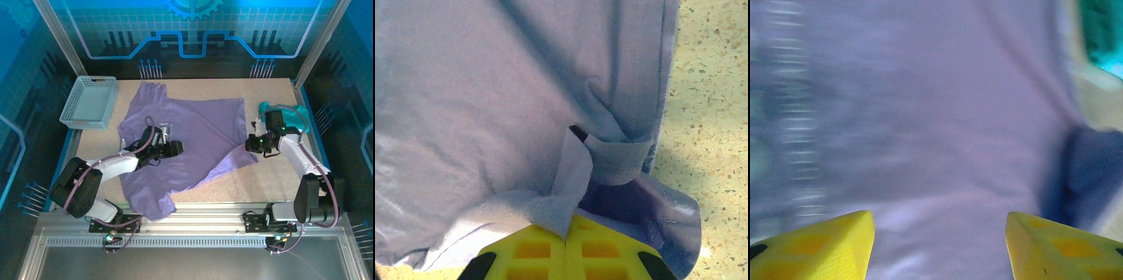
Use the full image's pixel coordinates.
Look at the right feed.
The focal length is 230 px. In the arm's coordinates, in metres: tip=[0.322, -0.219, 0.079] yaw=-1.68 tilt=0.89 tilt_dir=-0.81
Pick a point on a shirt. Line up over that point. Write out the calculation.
Shirt: at (942, 105)
Spot straight below the gripper: (876, 206)
Gap right in the image: about 0.053 m
Gap up in the image: about 0.077 m
Image right, in the arm's axes = (cos(yaw), sin(yaw)) = (cos(-1.68), sin(-1.68)) = (-0.109, -0.994)
Image up, in the arm's axes = (-sin(yaw), cos(yaw)) = (0.994, -0.109)
Move = gap right * image right + gap up * image up = 0.053 * (-0.109, -0.994) + 0.077 * (0.994, -0.109) = (0.071, -0.061) m
Goal = tip + move = (0.322, -0.219) + (0.071, -0.061) = (0.393, -0.280) m
Length of the move = sqrt(0.071^2 + (-0.061)^2) = 0.094 m
Lined up before moving (within 0.02 m)? 0.094 >= 0.02, so no
